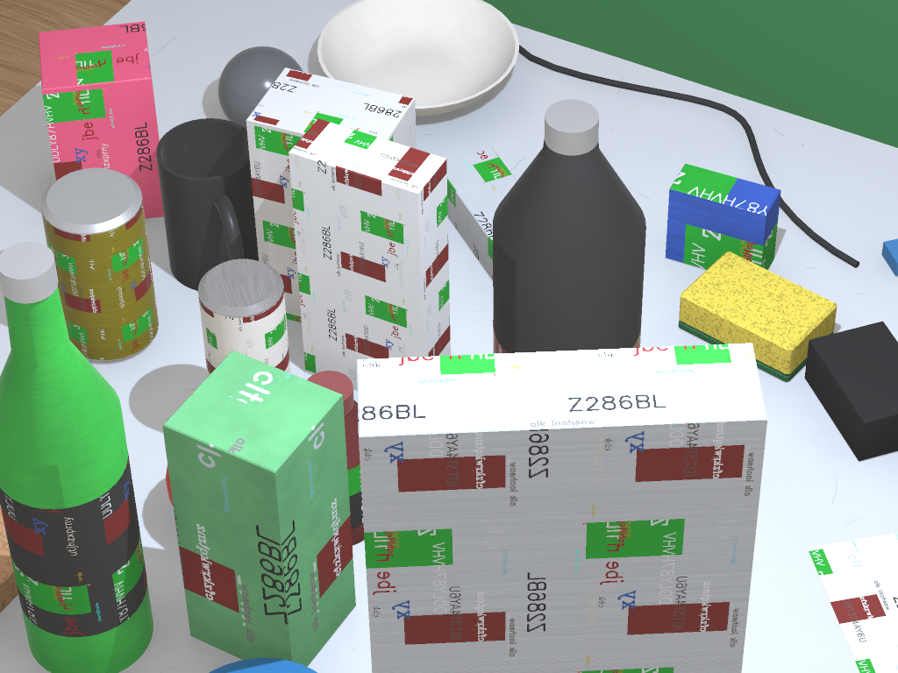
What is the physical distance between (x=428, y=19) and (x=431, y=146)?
140mm

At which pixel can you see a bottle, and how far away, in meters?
(67, 485), 1.364 meters

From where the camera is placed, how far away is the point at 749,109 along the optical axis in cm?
187.0

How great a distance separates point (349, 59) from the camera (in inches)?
74.96

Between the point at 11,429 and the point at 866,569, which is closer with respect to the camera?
the point at 11,429

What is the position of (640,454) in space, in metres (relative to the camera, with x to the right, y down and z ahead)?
(0.097, 0.059, 1.248)

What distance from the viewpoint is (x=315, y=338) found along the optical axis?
1641 millimetres

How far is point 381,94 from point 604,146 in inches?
10.98

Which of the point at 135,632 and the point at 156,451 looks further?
the point at 156,451

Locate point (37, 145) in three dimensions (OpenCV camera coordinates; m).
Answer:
(-0.308, -0.143, 1.851)

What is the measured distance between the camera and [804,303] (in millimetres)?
1664

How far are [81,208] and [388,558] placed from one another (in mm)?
427

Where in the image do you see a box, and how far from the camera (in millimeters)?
(858, 386), 1599 millimeters

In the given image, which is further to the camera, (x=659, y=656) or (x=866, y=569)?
(x=866, y=569)

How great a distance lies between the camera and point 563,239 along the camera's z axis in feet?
4.535

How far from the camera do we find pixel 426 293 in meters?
1.571

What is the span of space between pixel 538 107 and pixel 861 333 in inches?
14.16

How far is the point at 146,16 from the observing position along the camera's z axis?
6.460ft

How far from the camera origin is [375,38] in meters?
1.925
